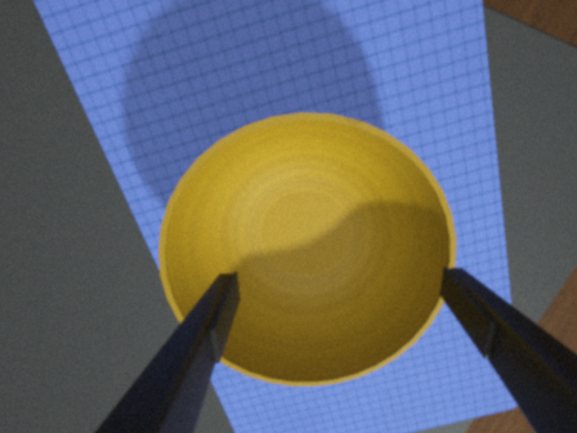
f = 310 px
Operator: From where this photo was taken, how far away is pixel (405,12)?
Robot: About 6.4 inches.
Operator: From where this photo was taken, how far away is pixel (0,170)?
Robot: About 7.6 inches.
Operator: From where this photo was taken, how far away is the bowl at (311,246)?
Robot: About 7.8 inches.
